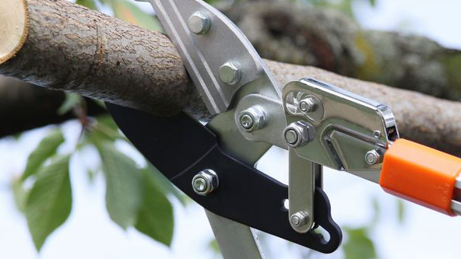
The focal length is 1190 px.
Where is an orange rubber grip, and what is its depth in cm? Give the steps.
Position in the image: (421, 174)
Opposite edges: (383, 159), (454, 187)
Size in the image = √((454 - 383)² + (187 - 159)²) = 76 px
True size ≈ 3.1 cm
Distance from the camera = focal length · true size / size in the image = 1190 · 3.1 / 76 = 48.5 cm
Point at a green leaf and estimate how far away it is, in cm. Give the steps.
Position in the image: (49, 200)
Opposite edges: (36, 249), (61, 155)
Size in the image = √((61 - 36)² + (249 - 155)²) = 97 px
True size ≈ 5.5 cm
Distance from the camera = focal length · true size / size in the image = 1190 · 5.5 / 97 = 67.5 cm
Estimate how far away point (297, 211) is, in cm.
51.6
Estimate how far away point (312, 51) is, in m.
0.896
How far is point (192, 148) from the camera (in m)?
0.548
